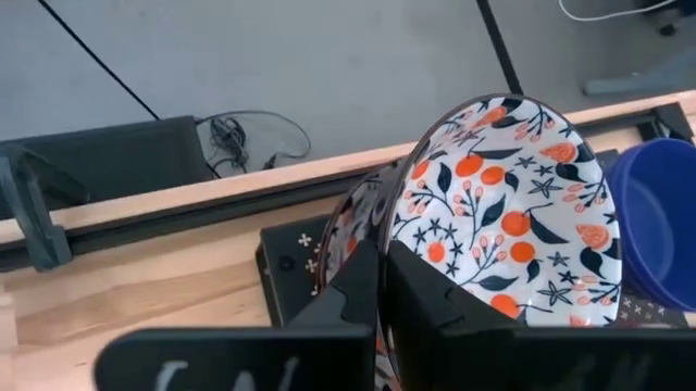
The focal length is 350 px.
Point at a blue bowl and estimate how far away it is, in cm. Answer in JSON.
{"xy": [650, 177], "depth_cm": 27.5}
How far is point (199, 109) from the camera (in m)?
1.16
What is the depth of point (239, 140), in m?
1.17
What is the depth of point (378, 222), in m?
0.11
